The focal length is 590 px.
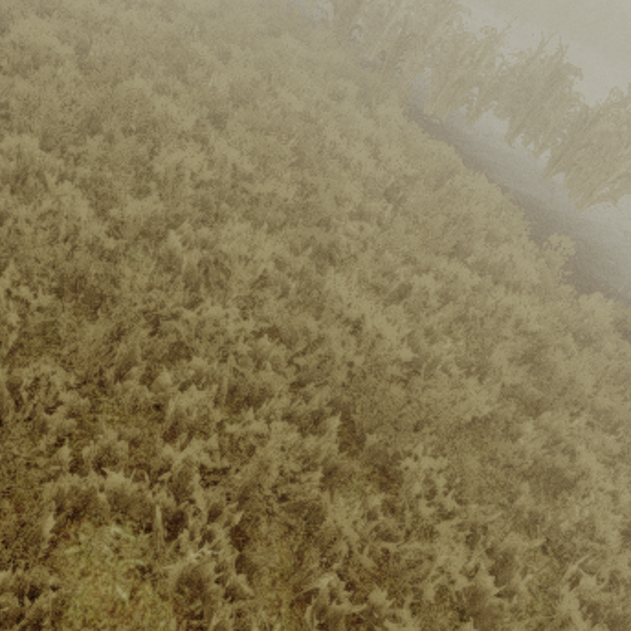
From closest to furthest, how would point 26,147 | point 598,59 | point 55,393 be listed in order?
point 55,393 → point 26,147 → point 598,59

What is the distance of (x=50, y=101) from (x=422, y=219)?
14.6ft

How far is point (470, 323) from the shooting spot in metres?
6.67

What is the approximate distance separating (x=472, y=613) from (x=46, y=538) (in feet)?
9.63

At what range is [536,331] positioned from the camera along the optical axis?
6.57 meters

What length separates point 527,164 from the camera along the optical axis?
11448 mm

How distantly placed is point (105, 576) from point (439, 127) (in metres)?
9.61

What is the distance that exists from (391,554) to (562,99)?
995 cm

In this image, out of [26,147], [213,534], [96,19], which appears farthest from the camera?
[96,19]

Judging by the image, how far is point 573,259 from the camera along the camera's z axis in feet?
30.2

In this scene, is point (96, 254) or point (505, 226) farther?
point (505, 226)

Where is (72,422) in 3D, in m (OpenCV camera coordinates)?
(-1.66, 0.70, 3.98)

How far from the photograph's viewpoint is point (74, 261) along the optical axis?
15.2 ft

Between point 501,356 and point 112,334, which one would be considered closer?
point 112,334

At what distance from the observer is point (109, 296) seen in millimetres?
4879

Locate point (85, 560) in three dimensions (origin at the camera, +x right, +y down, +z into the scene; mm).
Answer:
(-1399, 1445, 3656)

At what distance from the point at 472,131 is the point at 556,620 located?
9.20m

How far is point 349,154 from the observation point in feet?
24.6

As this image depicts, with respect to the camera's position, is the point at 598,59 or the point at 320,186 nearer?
the point at 320,186

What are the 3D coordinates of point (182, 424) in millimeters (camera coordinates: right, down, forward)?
(-998, 779, 4416)

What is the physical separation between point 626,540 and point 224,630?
12.4ft

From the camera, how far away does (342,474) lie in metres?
4.61

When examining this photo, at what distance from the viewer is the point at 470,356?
21.2ft
